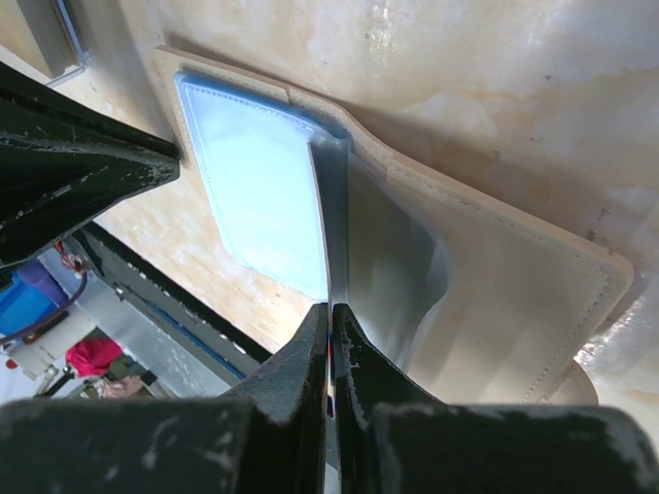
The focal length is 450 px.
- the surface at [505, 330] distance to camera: 13.2 centimetres
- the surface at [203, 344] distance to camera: 44.1 centimetres
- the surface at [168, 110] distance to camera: 19.1 centimetres
